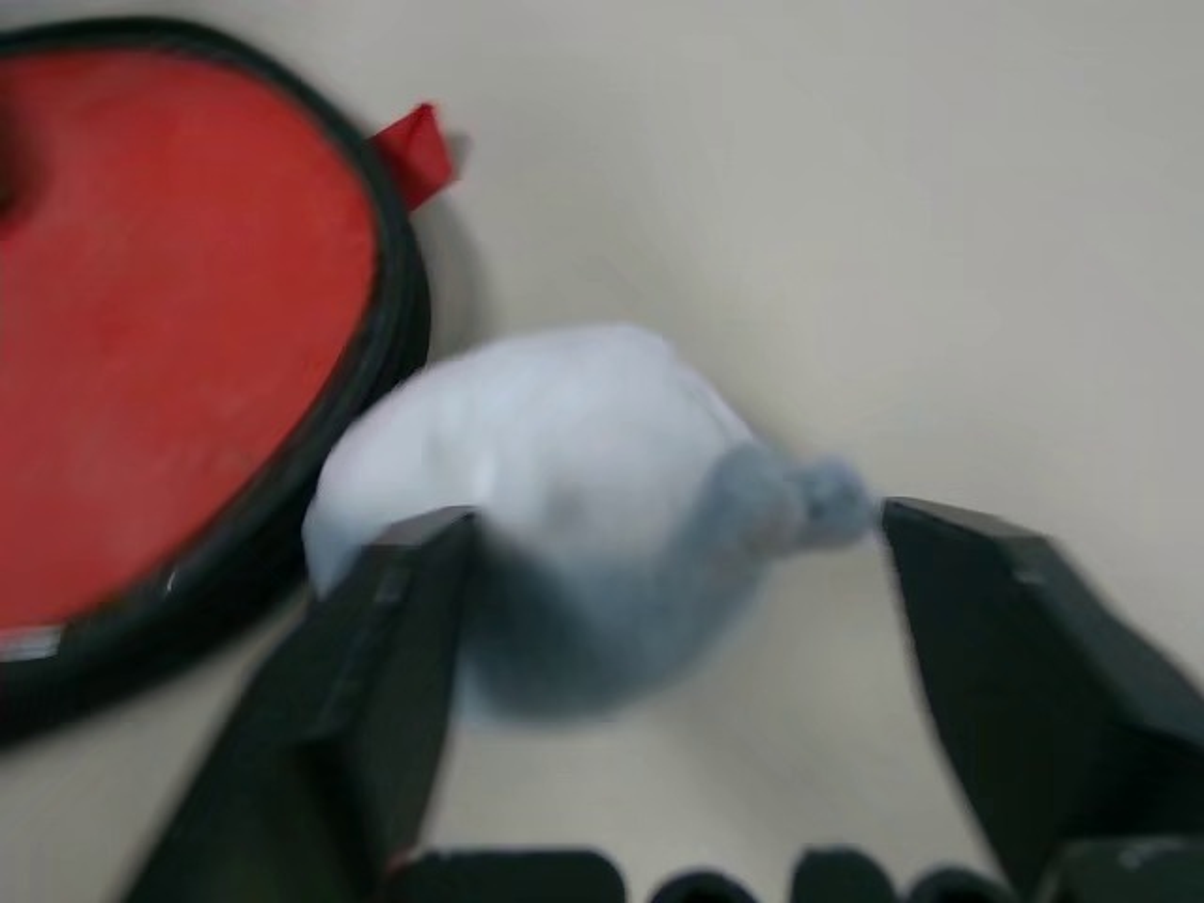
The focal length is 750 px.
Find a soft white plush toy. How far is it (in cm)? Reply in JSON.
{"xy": [636, 508], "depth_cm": 10.3}
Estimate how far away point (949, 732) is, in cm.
8.6
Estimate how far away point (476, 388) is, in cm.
11.6
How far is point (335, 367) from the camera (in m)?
0.17
